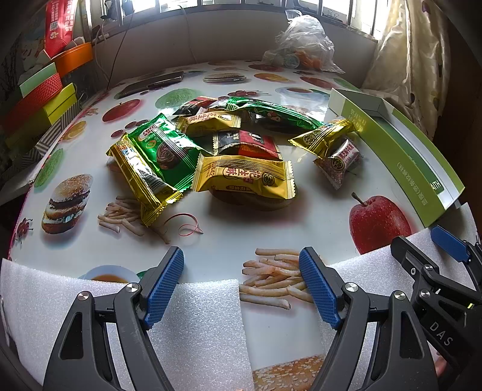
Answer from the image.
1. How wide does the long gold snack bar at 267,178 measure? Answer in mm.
28 millimeters
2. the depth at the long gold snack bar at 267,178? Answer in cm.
14.1 centimeters
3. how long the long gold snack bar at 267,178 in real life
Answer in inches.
3.1 inches
